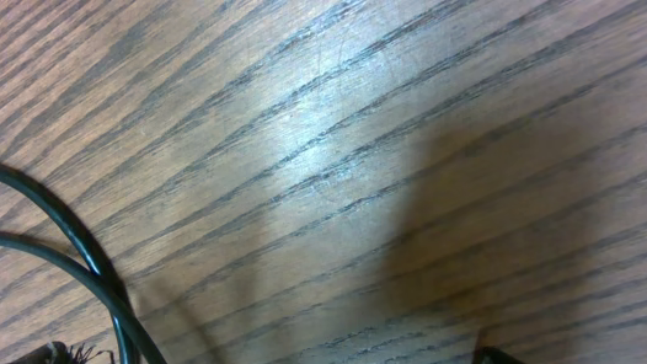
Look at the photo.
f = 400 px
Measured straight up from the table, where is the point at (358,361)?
approx. 0 millimeters
